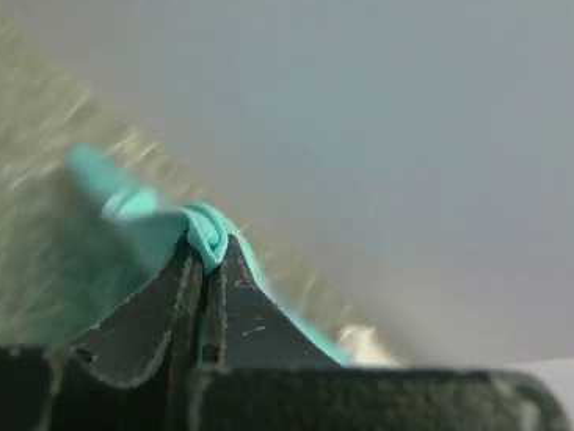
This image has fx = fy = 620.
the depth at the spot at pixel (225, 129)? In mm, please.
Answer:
709 millimetres
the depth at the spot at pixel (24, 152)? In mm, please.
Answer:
597 millimetres
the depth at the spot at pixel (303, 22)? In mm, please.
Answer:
571 millimetres
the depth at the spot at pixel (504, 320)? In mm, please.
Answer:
948 millimetres
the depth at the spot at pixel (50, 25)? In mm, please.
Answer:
623 millimetres
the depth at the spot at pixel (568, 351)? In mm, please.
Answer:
985 millimetres
